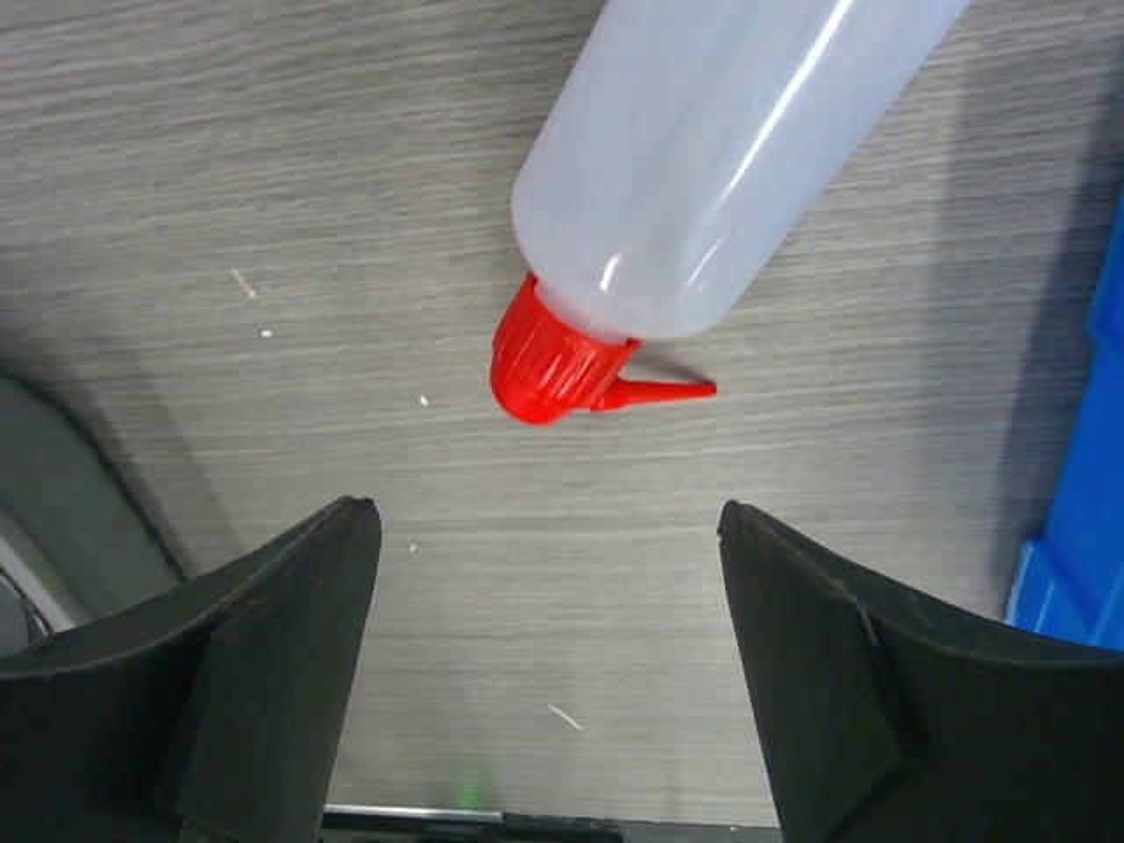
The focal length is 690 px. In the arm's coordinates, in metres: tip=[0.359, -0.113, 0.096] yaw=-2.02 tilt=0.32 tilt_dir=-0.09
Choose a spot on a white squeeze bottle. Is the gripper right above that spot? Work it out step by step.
White squeeze bottle: pixel (705, 118)
Going straight down, the gripper lands at: (566, 415)
Offset right in the image ~ 0.026 m
Offset up in the image ~ 0.076 m
Image right, in the arm's axes = (cos(yaw), sin(yaw)) = (cos(-2.02), sin(-2.02)) = (-0.434, -0.901)
Image up, in the arm's axes = (-sin(yaw), cos(yaw)) = (0.901, -0.434)
Move = offset right * image right + offset up * image up = 0.026 * (-0.434, -0.901) + 0.076 * (0.901, -0.434) = (0.057, -0.056) m
Goal = tip + move = (0.359, -0.113) + (0.057, -0.056) = (0.416, -0.169) m
Length of the move = sqrt(0.057**2 + (-0.056)**2) = 0.080 m
Lined up (within 0.02 m)? 0.080 >= 0.02, so no
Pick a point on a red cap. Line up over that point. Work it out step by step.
Red cap: pixel (552, 369)
Going straight down, the gripper lands at: (566, 415)
Offset right in the image ~ -0.004 m
Offset up in the image ~ 0.015 m
Image right, in the arm's axes = (cos(yaw), sin(yaw)) = (cos(-2.02), sin(-2.02)) = (-0.434, -0.901)
Image up, in the arm's axes = (-sin(yaw), cos(yaw)) = (0.901, -0.434)
Move = offset right * image right + offset up * image up = -0.004 * (-0.434, -0.901) + 0.015 * (0.901, -0.434) = (0.015, -0.003) m
Goal = tip + move = (0.359, -0.113) + (0.015, -0.003) = (0.374, -0.116) m
Length of the move = sqrt(0.015**2 + (-0.003)**2) = 0.015 m
Already lined up (within 0.02 m)? 0.015 < 0.02, so yes
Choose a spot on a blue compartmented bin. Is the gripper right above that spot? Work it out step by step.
Blue compartmented bin: pixel (1066, 596)
Going straight down, the gripper lands at: (566, 415)
Offset right in the image ~ 0.157 m
Offset up in the image ~ -0.063 m
Image right, in the arm's axes = (cos(yaw), sin(yaw)) = (cos(-2.02), sin(-2.02)) = (-0.434, -0.901)
Image up, in the arm's axes = (-sin(yaw), cos(yaw)) = (0.901, -0.434)
Move = offset right * image right + offset up * image up = 0.157 * (-0.434, -0.901) + (-0.063) * (0.901, -0.434) = (-0.125, -0.114) m
Goal = tip + move = (0.359, -0.113) + (-0.125, -0.114) = (0.234, -0.227) m
Length of the move = sqrt((-0.125)**2 + (-0.114)**2) = 0.169 m
Lined up (within 0.02 m)? 0.169 >= 0.02, so no
